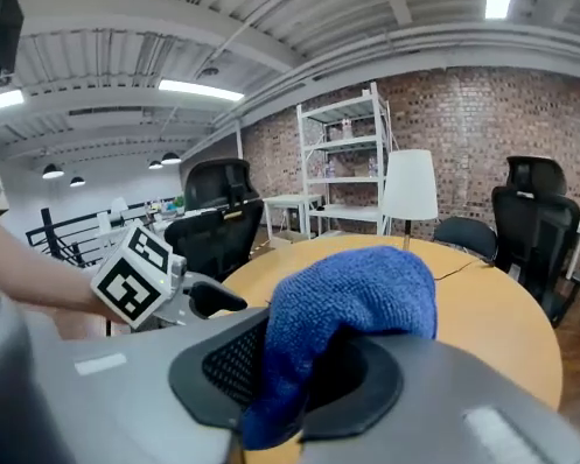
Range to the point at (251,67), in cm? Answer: 198 cm
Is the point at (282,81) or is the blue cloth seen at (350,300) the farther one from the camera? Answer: the point at (282,81)
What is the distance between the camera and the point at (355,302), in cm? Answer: 7 cm
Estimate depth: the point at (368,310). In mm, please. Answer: 72 mm
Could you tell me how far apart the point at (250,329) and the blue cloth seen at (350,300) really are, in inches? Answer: 2 in
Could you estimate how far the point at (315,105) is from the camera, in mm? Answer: 2325 mm
